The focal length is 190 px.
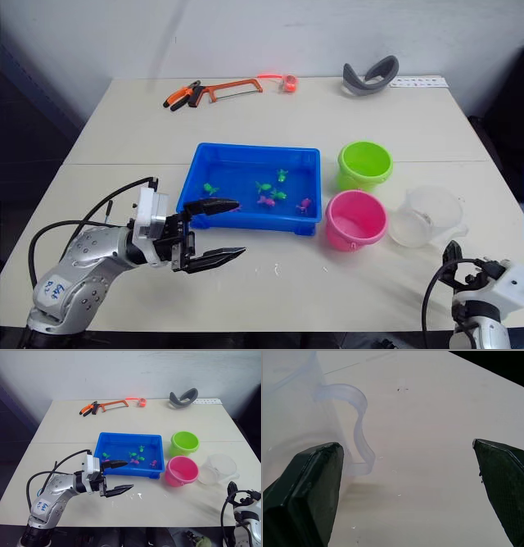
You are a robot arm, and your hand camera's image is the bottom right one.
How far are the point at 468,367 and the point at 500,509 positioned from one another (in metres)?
0.313

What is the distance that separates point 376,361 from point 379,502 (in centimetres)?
28.2

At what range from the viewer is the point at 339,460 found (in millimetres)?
94

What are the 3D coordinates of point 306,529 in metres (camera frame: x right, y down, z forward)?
(-0.028, 0.026, 0.062)

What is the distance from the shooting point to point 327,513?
0.071 m

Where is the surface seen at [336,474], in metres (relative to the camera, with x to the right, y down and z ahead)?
(-0.025, 0.011, 0.086)

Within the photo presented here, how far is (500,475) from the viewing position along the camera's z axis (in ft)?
0.244

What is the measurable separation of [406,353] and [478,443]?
33.9cm

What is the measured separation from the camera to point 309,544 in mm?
65

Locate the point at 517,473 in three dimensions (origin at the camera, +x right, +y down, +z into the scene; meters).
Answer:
(0.043, 0.008, 0.065)

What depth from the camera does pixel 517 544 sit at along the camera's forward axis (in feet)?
0.214

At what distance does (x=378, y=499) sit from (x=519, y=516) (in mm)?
111

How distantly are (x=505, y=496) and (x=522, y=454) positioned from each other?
17 mm

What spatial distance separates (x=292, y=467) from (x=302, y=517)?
17 millimetres

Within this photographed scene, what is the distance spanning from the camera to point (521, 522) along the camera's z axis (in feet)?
0.210

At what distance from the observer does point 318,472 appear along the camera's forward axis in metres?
0.066

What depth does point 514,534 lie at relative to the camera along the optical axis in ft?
0.219

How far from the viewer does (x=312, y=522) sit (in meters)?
0.062
